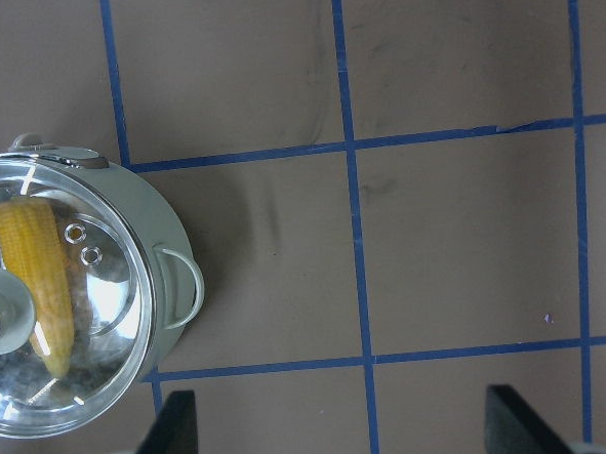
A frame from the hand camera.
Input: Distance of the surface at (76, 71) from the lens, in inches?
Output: about 19.9 inches
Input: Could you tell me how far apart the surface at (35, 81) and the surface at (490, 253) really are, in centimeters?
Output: about 52.5 centimeters
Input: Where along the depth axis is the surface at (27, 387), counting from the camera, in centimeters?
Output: about 44.0 centimeters
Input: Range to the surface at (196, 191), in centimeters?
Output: about 51.7 centimeters
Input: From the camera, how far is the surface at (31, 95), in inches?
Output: about 20.1 inches
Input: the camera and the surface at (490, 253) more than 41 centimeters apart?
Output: yes
